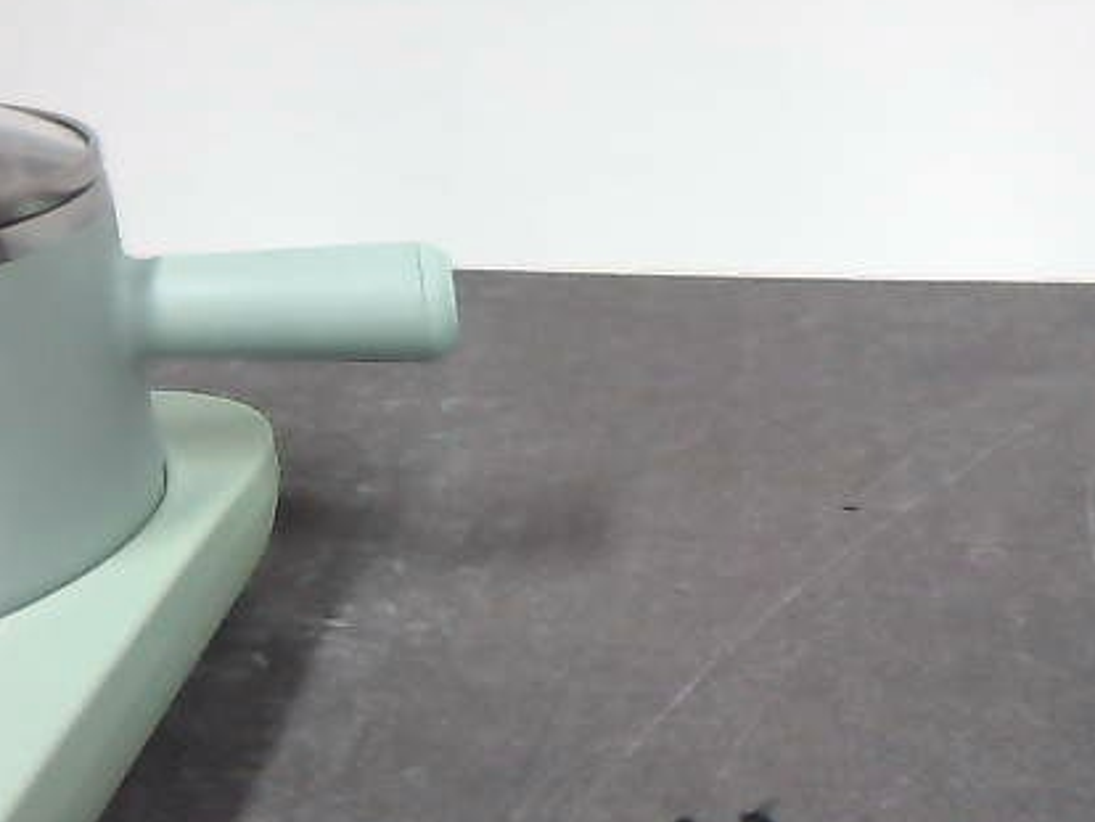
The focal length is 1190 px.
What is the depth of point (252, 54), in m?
0.649
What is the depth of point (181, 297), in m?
0.305
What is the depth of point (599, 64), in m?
0.653
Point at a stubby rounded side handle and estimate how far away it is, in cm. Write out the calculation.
Pixel: (334, 299)
Opposite edges: (136, 301), (453, 301)
Span in the image = 453 - 136 = 317 px
True span ~ 7.8 cm
Depth = focal length * true span / span in the image = 1190 * 7.8 / 317 = 29.3 cm
